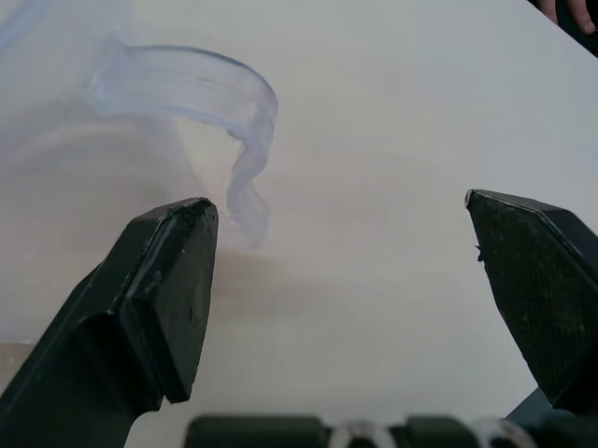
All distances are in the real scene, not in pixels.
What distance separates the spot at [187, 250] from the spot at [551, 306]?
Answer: 68 millimetres
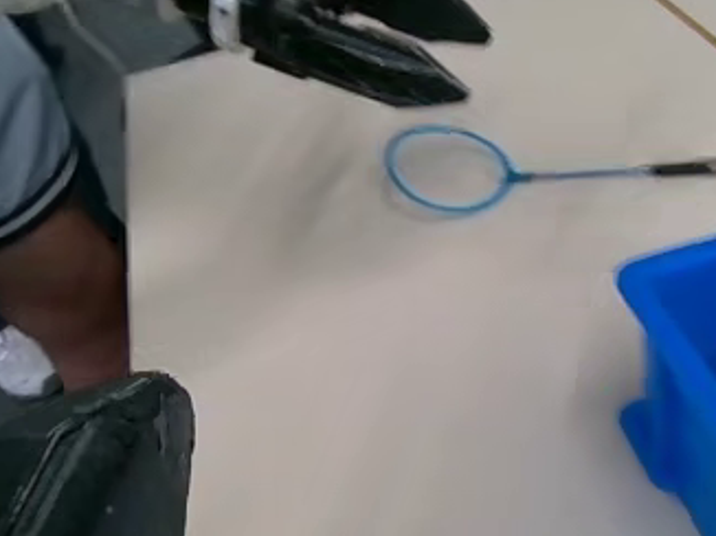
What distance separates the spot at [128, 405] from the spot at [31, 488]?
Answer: 17 millimetres
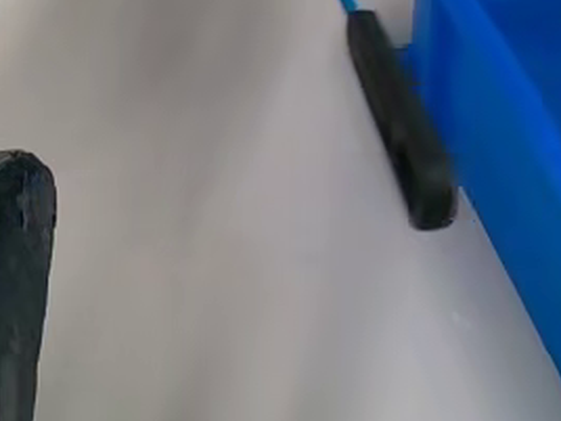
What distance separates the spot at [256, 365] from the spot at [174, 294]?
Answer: 40 millimetres
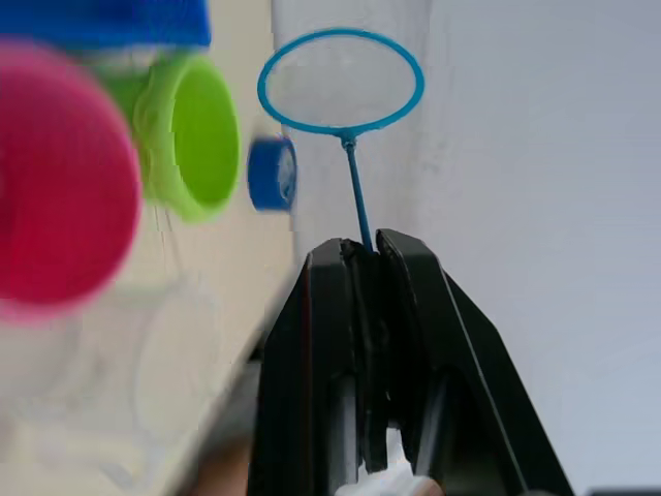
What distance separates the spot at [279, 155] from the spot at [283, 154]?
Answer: 13 millimetres
